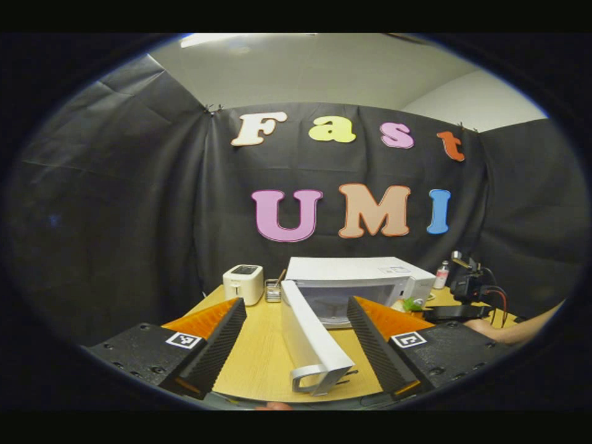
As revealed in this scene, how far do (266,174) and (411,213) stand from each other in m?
0.724

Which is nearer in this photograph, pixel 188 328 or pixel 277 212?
pixel 188 328

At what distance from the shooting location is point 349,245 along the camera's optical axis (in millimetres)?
871

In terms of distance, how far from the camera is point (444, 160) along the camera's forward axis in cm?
77.2

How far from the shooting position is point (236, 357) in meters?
0.376

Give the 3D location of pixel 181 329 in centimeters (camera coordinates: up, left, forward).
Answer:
(-6.8, 6.4, 8.0)

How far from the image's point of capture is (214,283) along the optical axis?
88.7cm

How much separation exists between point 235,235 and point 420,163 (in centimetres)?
100.4

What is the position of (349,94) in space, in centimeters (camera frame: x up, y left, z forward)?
(106.5, -38.8, 110.8)

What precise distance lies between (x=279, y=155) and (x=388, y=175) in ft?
1.730

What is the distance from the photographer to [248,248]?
2.897 ft

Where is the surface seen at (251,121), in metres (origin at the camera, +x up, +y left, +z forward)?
(0.586, 0.227, 0.866)

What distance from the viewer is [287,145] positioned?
0.867 metres

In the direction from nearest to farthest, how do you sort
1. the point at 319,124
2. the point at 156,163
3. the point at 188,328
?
the point at 188,328 < the point at 156,163 < the point at 319,124

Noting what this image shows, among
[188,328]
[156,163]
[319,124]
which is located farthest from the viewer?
[319,124]

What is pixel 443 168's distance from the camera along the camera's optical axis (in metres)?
0.777

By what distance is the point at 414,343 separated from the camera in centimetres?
6.1

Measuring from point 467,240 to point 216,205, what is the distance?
130.5 cm

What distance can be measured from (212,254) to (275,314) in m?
0.454

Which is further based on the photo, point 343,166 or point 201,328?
point 343,166

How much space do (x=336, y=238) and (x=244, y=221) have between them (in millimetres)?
429

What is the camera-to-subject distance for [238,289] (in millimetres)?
658

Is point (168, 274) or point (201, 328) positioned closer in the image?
point (201, 328)
